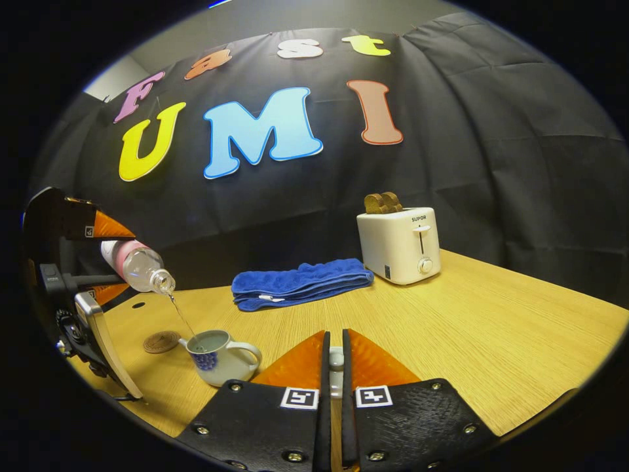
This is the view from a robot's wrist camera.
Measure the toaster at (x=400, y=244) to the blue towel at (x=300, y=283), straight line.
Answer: 24.1 cm.
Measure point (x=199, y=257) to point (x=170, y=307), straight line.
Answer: 21.4 cm.
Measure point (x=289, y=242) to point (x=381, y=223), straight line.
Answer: 31.0 cm.
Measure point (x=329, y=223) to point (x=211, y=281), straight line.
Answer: 45.2 cm.
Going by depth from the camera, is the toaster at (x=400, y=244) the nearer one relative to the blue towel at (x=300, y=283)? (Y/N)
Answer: Y.
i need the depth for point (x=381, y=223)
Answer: 40.8 cm.
